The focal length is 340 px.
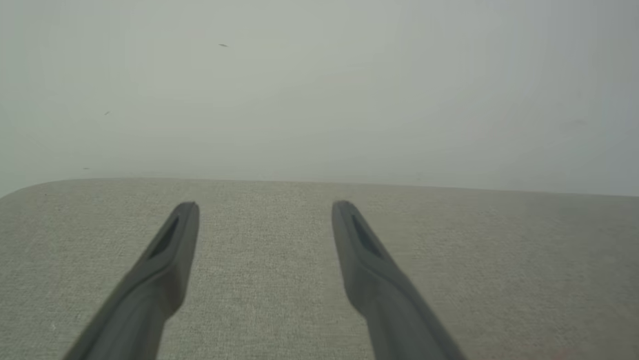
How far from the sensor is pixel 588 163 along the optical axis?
717 millimetres

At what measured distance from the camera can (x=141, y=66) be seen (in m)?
0.528

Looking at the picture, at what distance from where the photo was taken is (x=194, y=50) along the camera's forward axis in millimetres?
528

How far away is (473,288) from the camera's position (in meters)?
0.303

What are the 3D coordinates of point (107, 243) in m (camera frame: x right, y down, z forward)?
(-0.205, 0.062, 0.304)

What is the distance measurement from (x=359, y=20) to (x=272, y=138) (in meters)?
0.237

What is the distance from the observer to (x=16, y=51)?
19.28 inches

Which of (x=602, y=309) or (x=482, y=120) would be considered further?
(x=482, y=120)

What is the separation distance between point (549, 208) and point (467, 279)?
0.221 metres

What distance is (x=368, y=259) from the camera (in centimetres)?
8.1

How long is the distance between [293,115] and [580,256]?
43.0 centimetres

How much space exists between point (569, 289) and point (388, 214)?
17.6 cm

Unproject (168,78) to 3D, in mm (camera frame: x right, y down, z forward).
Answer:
(-251, -170, 541)

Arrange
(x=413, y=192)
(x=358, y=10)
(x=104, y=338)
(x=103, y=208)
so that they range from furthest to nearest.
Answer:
(x=358, y=10)
(x=413, y=192)
(x=103, y=208)
(x=104, y=338)

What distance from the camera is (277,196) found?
0.428m

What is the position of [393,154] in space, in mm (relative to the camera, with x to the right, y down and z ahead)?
(136, -48, 652)

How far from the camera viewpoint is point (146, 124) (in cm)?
57.2

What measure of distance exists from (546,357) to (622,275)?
6.38 inches

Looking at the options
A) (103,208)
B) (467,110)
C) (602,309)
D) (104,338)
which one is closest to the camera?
(104,338)

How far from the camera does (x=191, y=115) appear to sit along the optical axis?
574 millimetres

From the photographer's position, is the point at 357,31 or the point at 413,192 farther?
the point at 357,31

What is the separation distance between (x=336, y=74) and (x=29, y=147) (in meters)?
0.579

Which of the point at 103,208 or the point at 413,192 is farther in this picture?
the point at 413,192
